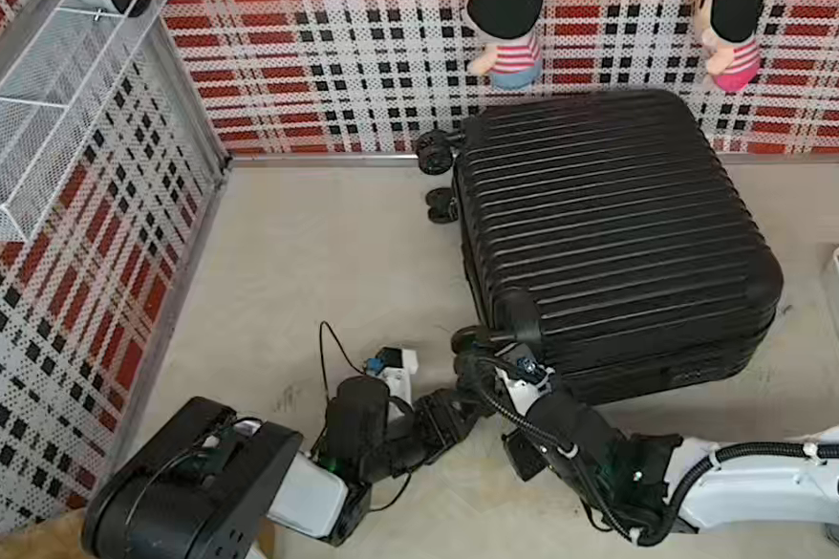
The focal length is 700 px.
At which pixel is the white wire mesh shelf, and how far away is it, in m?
(2, 182), 0.697 m
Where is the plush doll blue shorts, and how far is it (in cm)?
(503, 2), 94.1 cm
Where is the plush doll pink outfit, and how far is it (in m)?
(729, 4), 0.963 m
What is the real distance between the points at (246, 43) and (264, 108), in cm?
13.8
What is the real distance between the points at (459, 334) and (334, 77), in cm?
56.9
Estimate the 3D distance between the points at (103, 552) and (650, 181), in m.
0.684
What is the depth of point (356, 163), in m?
1.298
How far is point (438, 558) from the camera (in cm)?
82.5
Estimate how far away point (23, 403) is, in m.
0.798
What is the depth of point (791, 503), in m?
0.514
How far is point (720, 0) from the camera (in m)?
0.964
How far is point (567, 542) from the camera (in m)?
0.834
